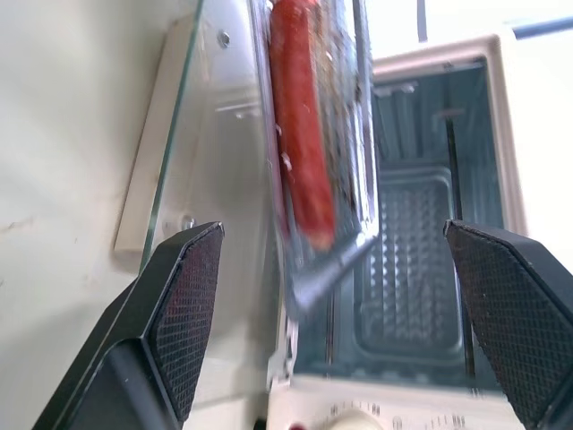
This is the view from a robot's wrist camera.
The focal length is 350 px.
Prompt: What's the camera's distance to the spot at pixel (87, 276)? Roughly is fine.
Response: 15 cm.

Prompt: How far is the spot at pixel (52, 207) to the spot at pixel (515, 304)? Roughly is fine.
Response: 16 cm.

Prompt: Looking at this photo, what's the depth of the spot at pixel (52, 207)? Roughly is fine.
Response: 14 cm.

Prompt: Check the photo: how much farther is the spot at pixel (407, 64) than the spot at pixel (515, 304)? Roughly is fine.
Response: 28 cm.

Prompt: How far into the scene is the spot at pixel (188, 272), counting from the camera? Roughly is fine.
Response: 7 cm.

